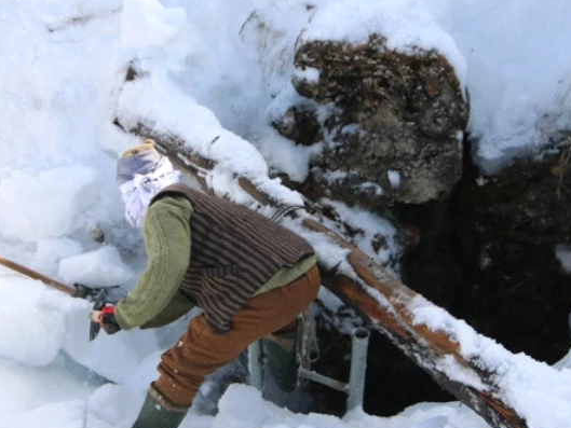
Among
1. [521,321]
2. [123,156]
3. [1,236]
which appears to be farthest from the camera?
[521,321]

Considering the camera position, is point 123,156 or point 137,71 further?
point 137,71

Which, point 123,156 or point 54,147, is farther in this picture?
point 54,147

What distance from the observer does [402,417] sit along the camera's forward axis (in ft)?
11.3

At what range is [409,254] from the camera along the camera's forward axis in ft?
15.7

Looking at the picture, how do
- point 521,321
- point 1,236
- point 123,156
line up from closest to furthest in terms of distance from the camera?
1. point 123,156
2. point 1,236
3. point 521,321

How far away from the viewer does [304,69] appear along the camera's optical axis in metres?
4.37

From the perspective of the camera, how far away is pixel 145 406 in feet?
10.7

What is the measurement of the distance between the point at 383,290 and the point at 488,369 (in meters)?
0.59

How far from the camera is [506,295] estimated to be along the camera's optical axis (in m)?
5.00

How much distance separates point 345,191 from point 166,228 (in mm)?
1741

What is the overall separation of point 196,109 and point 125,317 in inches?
57.4

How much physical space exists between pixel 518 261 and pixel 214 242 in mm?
2510

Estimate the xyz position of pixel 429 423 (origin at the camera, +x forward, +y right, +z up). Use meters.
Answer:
(3.12, 0.56, -0.83)

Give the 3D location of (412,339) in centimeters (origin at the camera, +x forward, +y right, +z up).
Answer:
(331, 53, -53)

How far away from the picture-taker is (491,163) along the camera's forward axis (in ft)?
15.3

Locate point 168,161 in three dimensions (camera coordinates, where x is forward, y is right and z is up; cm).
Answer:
(384, -59, 27)

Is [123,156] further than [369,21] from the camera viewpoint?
No

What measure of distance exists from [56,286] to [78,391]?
1.78 feet

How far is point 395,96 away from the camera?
14.1 feet

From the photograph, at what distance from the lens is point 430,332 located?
3224mm

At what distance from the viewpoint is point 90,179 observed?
423 cm

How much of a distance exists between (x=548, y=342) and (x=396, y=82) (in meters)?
1.90
